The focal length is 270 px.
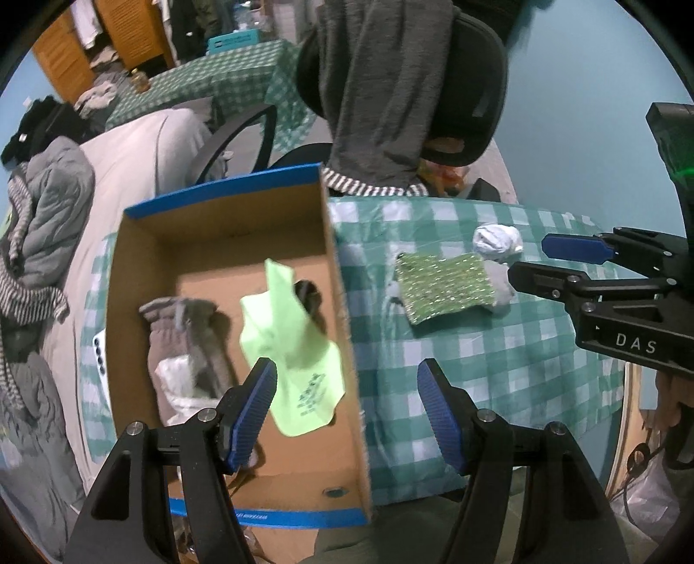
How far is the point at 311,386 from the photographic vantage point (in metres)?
0.265

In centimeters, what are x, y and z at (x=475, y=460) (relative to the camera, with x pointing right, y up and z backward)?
(3.9, -5.0, -6.1)

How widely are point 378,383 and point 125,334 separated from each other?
11.08 inches

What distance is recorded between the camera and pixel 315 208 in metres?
0.279

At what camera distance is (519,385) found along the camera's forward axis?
0.283m

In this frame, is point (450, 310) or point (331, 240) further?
point (450, 310)

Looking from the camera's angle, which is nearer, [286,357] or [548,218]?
[286,357]

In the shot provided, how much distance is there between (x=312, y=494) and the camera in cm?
20.0

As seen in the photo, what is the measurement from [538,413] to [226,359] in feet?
1.376

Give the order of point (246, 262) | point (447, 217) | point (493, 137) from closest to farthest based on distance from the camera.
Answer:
point (246, 262)
point (447, 217)
point (493, 137)

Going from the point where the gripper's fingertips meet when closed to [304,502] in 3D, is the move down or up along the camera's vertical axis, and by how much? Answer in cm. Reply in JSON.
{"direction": "down", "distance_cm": 15.5}

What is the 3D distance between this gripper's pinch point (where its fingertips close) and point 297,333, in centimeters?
12.4

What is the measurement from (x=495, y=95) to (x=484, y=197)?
211 millimetres

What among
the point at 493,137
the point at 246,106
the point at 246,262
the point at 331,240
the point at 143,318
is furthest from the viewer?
the point at 246,106

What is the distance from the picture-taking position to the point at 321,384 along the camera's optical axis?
0.895 feet

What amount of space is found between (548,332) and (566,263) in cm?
13.2

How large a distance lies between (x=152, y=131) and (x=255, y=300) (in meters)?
1.005

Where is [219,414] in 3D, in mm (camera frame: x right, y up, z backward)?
(-43, -41, -76)

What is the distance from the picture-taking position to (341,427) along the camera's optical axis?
26.7 cm

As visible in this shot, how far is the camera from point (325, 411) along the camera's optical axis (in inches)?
10.22

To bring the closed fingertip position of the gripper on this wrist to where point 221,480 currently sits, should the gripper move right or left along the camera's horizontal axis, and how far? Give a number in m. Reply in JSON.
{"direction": "left", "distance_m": 0.035}

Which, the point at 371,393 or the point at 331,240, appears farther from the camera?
the point at 371,393

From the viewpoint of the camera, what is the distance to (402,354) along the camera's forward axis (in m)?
0.291

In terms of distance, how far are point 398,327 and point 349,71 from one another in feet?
1.704

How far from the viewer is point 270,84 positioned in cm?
99.6

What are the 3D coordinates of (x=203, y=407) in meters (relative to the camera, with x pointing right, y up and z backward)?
(-0.137, -0.110, -0.213)

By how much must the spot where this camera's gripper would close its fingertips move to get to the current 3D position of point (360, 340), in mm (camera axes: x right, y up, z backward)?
(17, -18, -163)
